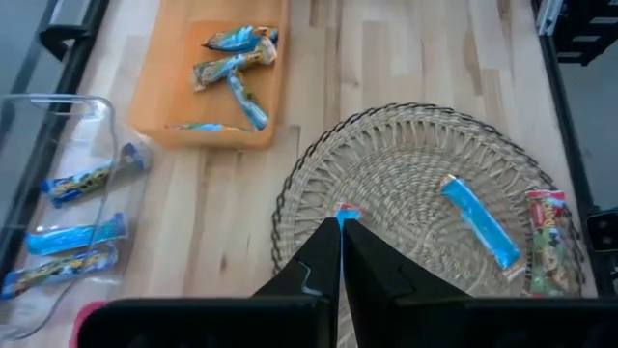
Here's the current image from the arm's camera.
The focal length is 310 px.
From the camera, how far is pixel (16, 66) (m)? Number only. 1.613
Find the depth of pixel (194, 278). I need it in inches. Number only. 15.2
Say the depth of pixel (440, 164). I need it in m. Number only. 0.418
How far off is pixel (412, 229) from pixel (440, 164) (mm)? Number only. 98
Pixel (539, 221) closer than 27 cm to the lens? nope
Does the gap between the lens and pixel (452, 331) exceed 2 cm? yep
